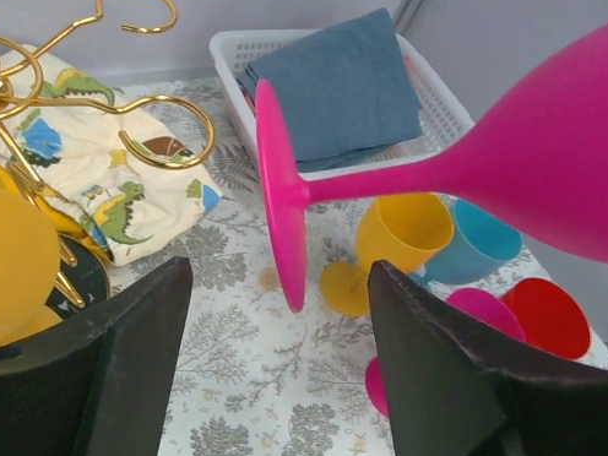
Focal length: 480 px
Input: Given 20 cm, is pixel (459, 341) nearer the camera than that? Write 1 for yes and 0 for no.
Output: 1
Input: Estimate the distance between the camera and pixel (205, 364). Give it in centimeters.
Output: The picture puts pixel (205, 364) at a depth of 48.5 cm.
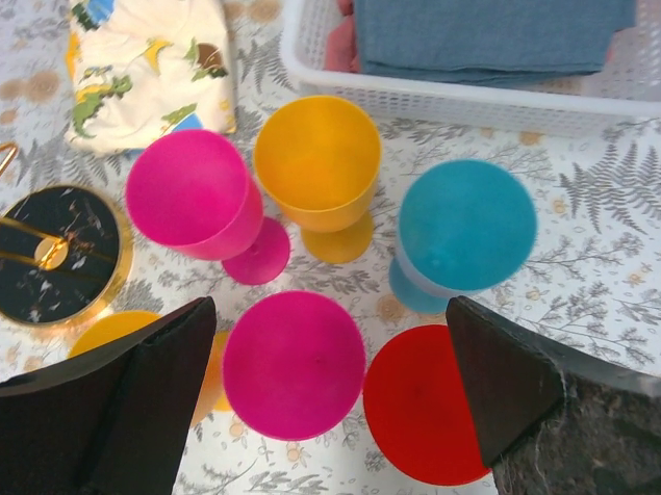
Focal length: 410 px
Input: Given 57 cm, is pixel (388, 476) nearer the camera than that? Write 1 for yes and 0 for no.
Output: 1
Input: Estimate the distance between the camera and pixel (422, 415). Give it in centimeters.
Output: The picture puts pixel (422, 415) at a depth of 23.6 cm.
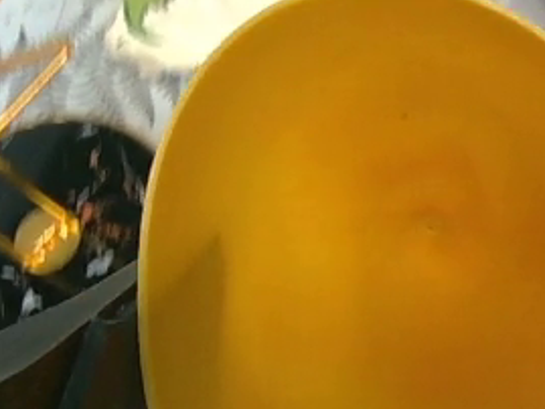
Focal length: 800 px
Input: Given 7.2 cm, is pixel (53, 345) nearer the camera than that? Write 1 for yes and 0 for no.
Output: 0
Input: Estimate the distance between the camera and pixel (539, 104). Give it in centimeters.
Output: The picture puts pixel (539, 104) at a depth of 11.7 cm.
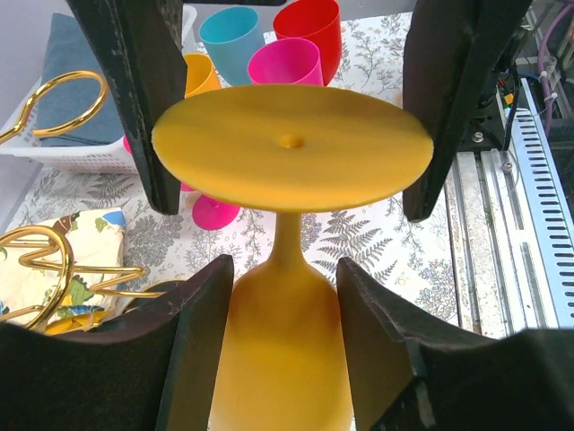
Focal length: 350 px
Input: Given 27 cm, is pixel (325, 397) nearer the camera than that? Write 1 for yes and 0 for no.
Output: 1
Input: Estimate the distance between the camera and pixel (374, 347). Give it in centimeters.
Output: The picture puts pixel (374, 347) at a depth of 8.3 cm.
